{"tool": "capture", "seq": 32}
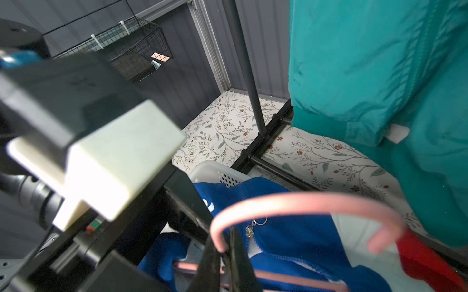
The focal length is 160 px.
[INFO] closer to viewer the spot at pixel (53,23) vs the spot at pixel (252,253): The spot at pixel (252,253).
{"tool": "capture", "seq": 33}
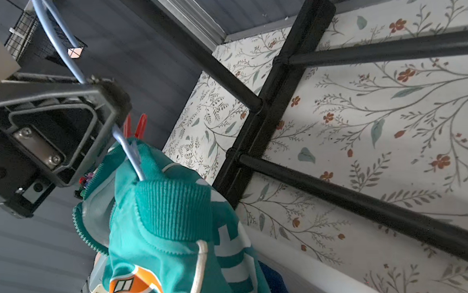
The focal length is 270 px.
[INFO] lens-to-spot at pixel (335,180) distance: 12 in.
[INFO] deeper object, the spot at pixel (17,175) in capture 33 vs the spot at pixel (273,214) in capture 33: The spot at pixel (273,214) in capture 33.
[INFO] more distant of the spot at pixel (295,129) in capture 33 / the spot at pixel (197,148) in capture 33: The spot at pixel (197,148) in capture 33.
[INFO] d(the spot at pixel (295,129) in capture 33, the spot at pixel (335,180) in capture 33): 4 in.
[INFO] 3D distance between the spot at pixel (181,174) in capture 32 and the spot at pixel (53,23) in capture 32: 23 in.
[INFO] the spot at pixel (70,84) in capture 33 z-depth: 6 in.
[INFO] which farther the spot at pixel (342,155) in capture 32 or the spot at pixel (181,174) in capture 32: The spot at pixel (342,155) in capture 32.
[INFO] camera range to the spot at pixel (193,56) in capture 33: 14 in.
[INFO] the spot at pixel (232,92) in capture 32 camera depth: 30 in.
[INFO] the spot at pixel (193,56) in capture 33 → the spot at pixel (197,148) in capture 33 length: 10 in.
